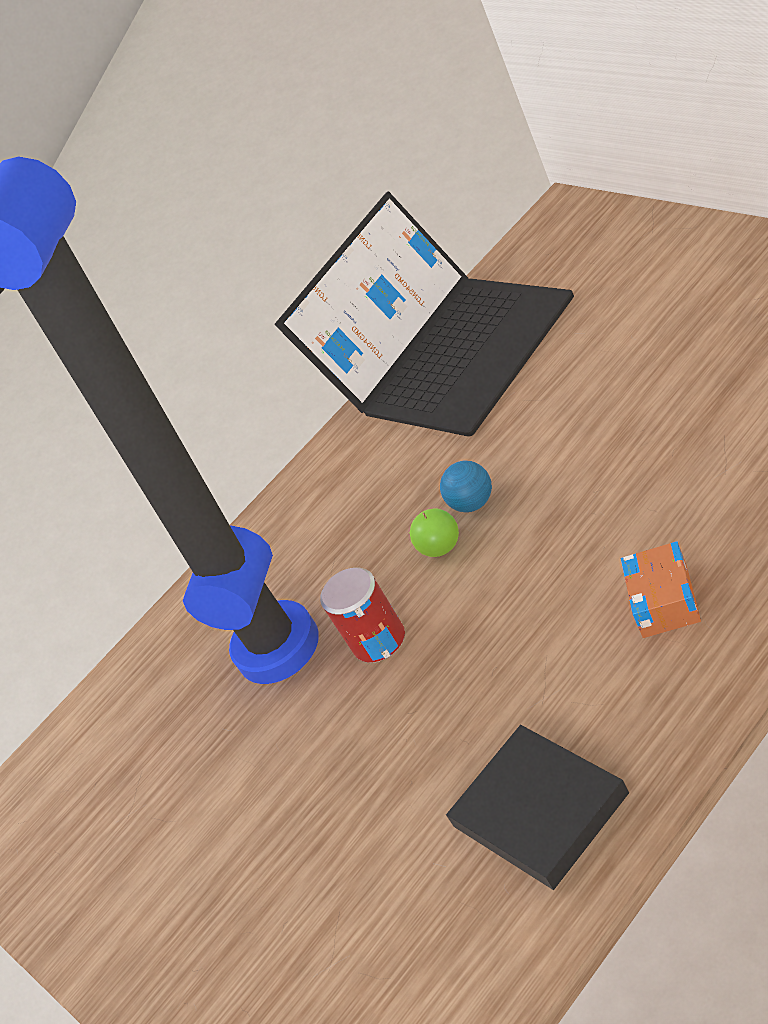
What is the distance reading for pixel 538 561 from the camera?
1.85 meters

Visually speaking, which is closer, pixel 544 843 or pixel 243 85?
pixel 544 843

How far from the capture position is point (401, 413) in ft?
7.05

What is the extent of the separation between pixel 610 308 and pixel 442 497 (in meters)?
0.43

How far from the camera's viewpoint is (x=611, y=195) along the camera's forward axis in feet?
7.67

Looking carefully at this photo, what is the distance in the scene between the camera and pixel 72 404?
4190mm

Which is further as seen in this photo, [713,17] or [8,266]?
[713,17]

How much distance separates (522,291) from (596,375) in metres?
0.25

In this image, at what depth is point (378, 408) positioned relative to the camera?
7.148ft

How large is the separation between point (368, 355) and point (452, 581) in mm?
470

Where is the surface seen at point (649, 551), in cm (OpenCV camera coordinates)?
(31.8, 4.7, 172.9)

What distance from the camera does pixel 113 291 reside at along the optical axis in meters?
4.55

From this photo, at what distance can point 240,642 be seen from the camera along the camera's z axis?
1.92 meters

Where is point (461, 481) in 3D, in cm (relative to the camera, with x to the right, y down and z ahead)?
(10.3, -4.1, 191.7)

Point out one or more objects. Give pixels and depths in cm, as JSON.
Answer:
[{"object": "box", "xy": [660, 590], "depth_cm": 168.2}, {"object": "can", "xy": [362, 614], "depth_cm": 178.0}]

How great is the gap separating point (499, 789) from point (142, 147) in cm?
404.0

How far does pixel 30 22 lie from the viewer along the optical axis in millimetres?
5353
